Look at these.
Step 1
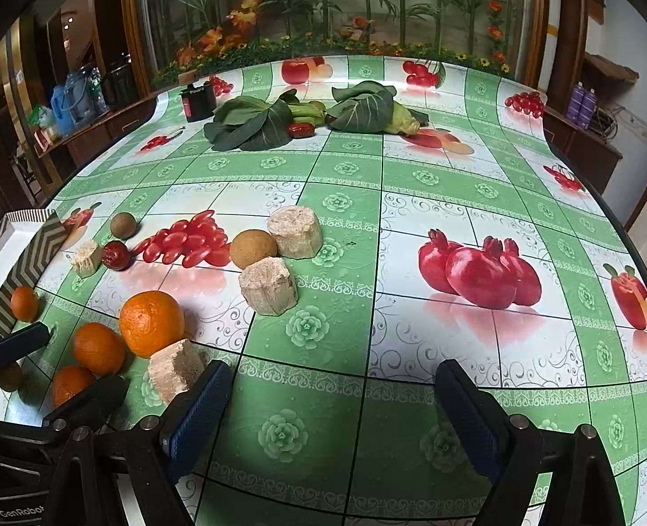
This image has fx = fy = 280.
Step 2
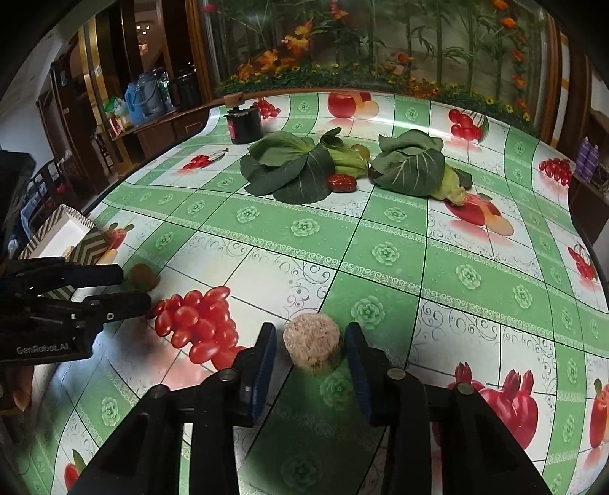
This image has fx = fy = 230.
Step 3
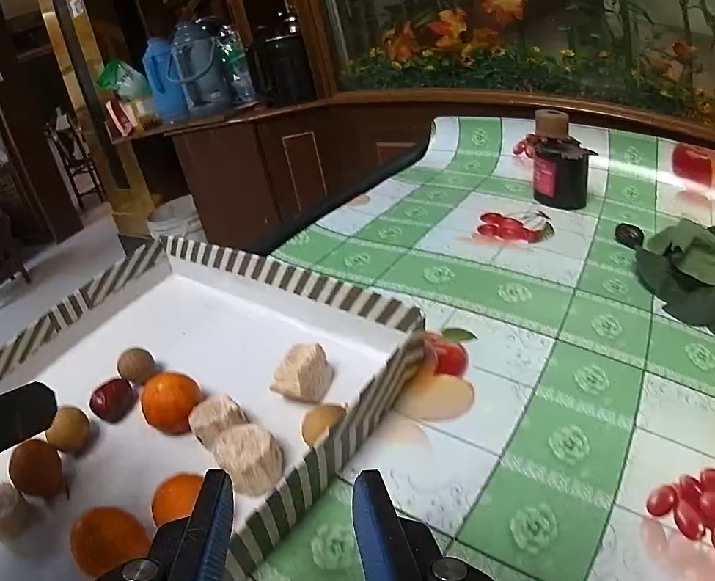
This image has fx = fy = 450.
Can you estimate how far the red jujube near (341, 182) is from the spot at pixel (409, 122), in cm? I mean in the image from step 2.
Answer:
approximately 21.6cm
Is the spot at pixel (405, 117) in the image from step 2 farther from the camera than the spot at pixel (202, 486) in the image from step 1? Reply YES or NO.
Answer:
YES
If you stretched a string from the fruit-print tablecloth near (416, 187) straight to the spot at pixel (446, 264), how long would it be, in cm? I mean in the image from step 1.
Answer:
approximately 8.2cm
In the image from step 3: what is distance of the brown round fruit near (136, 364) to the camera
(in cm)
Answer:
approximately 23.7cm
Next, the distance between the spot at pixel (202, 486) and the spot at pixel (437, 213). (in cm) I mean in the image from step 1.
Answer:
approximately 21.3cm
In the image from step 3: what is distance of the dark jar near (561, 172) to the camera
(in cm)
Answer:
approximately 38.9cm
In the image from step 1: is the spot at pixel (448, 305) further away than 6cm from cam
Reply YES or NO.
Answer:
YES
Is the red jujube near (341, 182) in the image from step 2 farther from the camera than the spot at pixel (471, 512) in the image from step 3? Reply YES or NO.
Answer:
YES
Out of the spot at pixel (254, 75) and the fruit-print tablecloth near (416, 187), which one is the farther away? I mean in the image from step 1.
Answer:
the spot at pixel (254, 75)
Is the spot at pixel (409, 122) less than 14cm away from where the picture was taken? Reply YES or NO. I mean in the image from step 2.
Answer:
NO
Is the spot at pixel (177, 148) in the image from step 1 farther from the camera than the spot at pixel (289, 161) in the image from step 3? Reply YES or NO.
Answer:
NO
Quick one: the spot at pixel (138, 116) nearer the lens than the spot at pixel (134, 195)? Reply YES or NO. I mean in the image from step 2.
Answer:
NO
